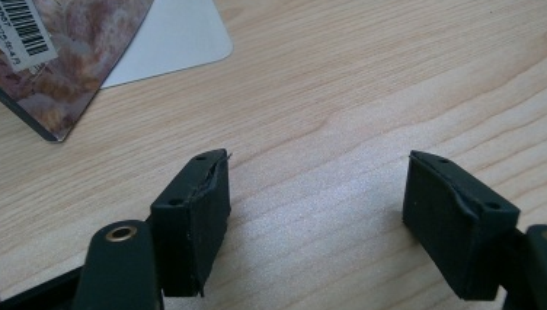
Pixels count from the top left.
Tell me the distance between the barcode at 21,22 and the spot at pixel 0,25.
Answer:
roughly 0.7 centimetres
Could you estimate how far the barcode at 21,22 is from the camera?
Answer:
It's about 10.8 centimetres away.
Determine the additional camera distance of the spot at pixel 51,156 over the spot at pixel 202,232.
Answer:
I'd say 4.9 centimetres.
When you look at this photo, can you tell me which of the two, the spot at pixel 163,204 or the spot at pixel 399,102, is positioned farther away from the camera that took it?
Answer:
Looks like the spot at pixel 399,102.
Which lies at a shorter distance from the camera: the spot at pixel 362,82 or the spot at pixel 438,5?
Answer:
The closer one is the spot at pixel 362,82.
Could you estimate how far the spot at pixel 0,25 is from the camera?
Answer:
The camera is 10.2 centimetres from the spot at pixel 0,25.
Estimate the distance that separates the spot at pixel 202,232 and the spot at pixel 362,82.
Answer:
I get 10.2 centimetres.
